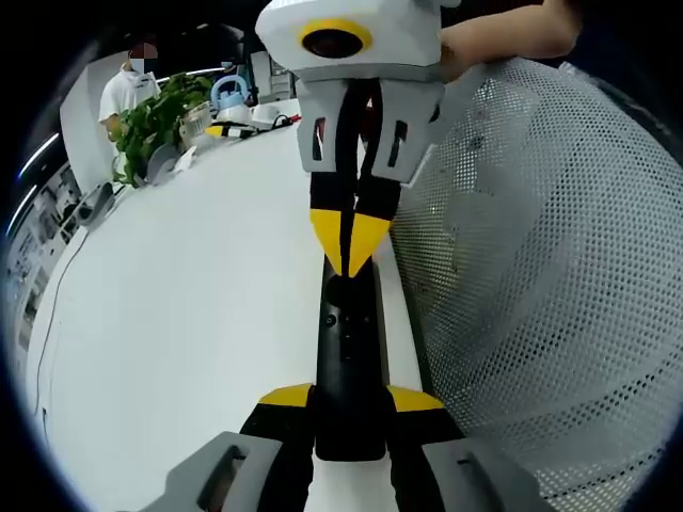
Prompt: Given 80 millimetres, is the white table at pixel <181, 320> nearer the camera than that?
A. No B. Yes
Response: A

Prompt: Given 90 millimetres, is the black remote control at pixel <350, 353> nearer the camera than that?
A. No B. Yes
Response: A

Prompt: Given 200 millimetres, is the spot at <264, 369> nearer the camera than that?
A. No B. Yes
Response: B

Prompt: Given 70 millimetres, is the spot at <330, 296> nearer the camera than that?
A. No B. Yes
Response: A

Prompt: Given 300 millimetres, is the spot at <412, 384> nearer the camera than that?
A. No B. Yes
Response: B

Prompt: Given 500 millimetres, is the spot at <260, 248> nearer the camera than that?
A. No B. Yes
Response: B

